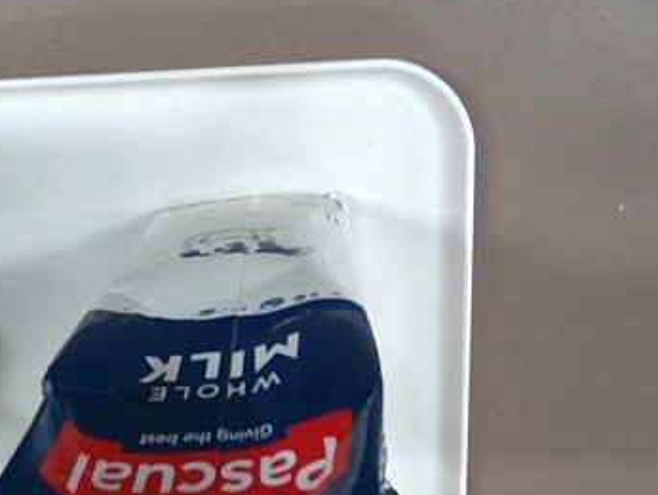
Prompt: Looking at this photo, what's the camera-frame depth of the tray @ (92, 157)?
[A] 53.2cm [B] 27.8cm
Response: [B] 27.8cm

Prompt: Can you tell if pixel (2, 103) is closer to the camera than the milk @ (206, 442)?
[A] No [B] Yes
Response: [A] No

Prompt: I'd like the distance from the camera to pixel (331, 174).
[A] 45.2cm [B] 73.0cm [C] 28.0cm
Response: [C] 28.0cm

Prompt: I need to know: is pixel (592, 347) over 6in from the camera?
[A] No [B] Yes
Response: [B] Yes

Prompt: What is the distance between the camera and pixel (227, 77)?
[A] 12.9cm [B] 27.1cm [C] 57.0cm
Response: [B] 27.1cm

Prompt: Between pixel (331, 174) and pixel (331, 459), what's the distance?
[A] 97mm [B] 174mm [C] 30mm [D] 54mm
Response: [B] 174mm

